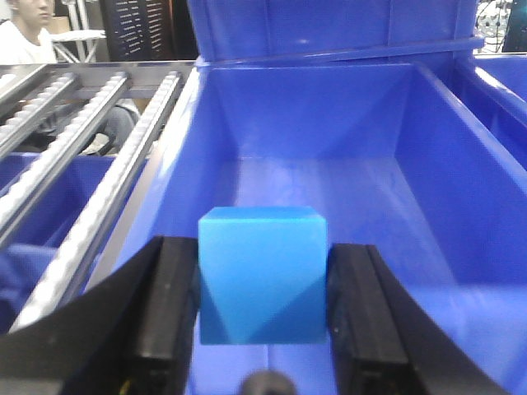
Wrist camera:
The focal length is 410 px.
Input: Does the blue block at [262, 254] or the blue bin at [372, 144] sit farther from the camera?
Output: The blue bin.
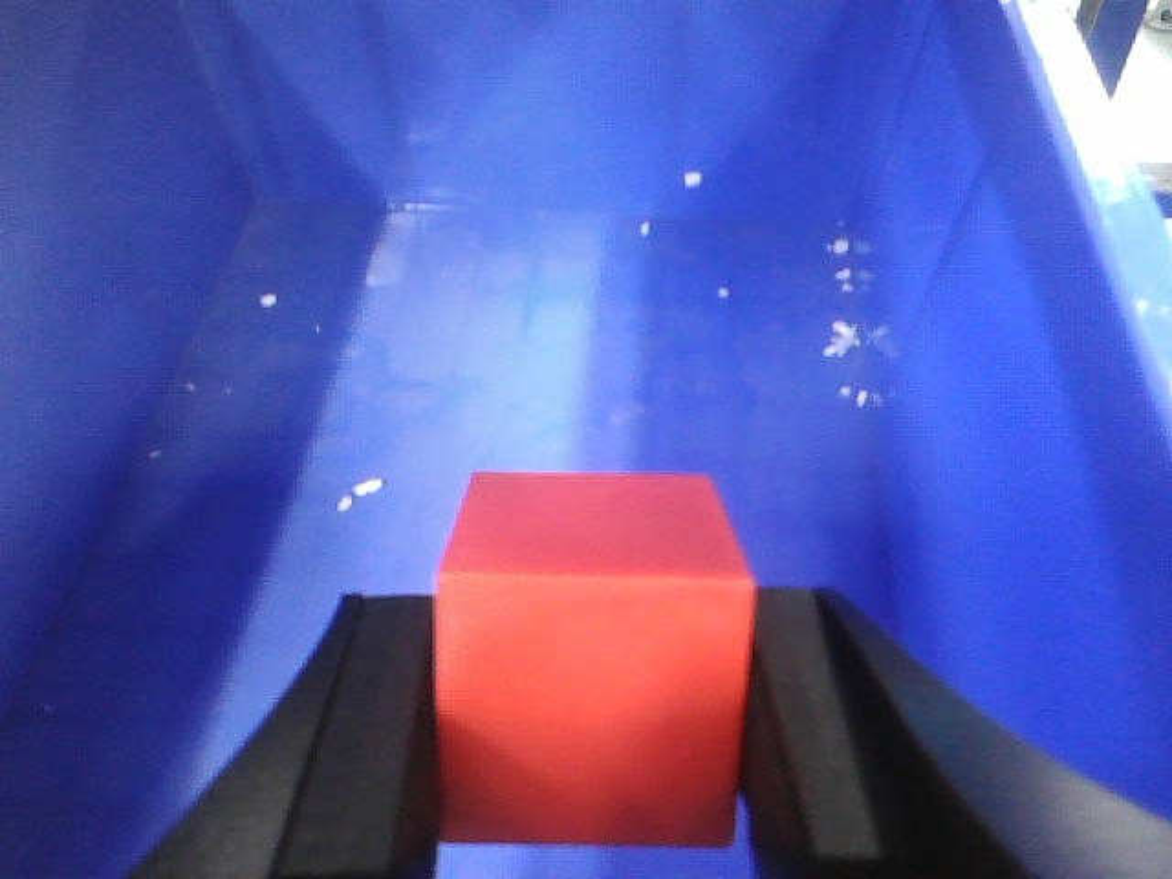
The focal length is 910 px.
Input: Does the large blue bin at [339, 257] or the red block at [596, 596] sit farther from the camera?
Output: The large blue bin.
